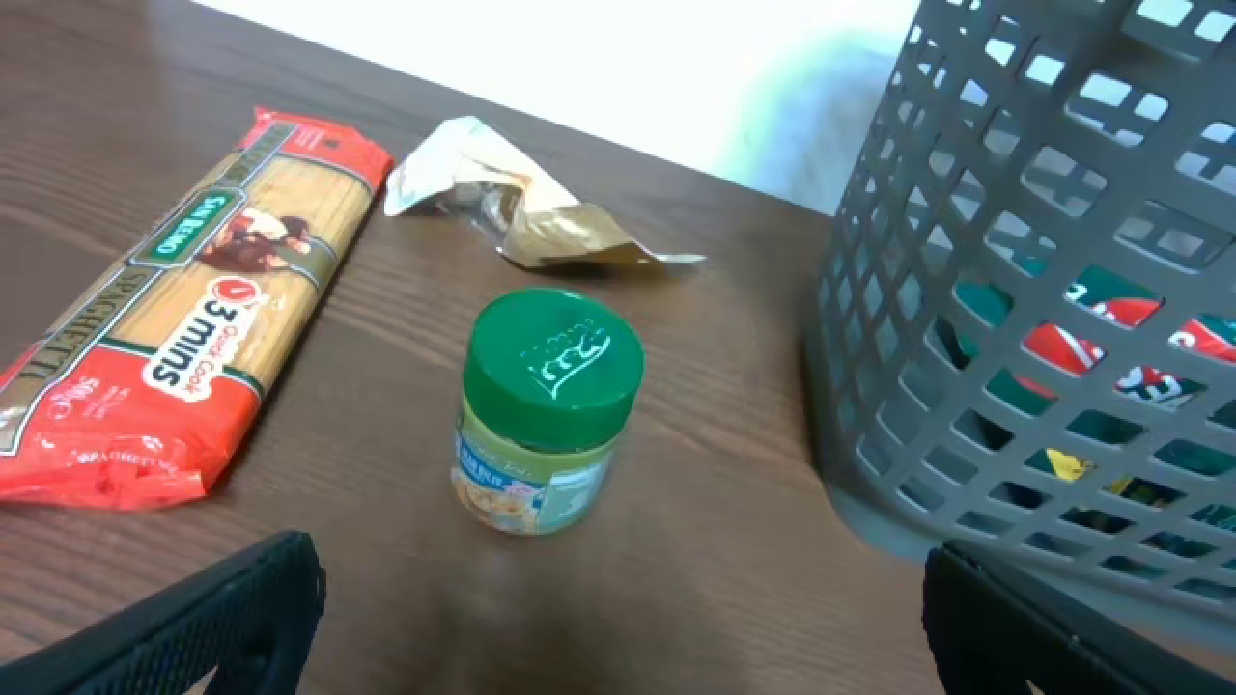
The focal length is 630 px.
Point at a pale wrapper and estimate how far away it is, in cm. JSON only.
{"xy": [466, 170], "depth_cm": 40.7}
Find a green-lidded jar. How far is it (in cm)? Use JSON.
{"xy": [555, 354], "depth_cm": 22.7}
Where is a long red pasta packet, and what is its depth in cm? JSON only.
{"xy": [136, 387], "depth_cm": 23.3}
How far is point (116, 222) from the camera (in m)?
0.339
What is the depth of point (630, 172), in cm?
56.3
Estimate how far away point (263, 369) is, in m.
0.267
